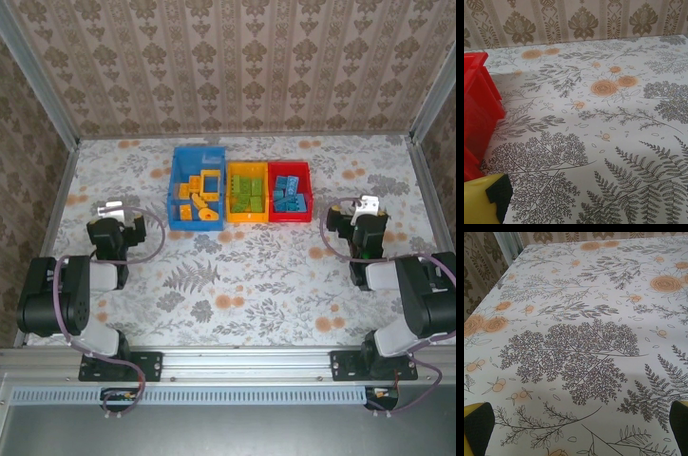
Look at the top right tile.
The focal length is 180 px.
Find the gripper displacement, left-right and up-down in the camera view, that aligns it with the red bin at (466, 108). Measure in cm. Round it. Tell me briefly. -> Needs 12cm to the left and 0cm up to point at the red bin at (466, 108).
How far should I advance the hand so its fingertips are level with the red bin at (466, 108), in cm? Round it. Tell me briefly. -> Roughly 9cm ahead of the tips.
